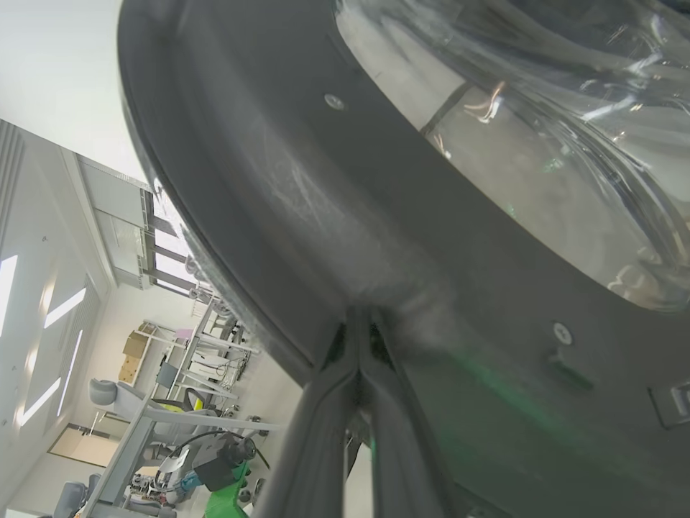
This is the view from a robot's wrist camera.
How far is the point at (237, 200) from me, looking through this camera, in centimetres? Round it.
12 centimetres
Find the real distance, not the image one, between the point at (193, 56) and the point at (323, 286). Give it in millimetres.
99 millimetres
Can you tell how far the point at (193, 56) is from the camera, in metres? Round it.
0.13 metres
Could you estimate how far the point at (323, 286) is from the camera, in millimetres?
121 millimetres
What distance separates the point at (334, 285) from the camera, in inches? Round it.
5 inches
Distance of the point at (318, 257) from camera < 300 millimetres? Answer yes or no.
yes
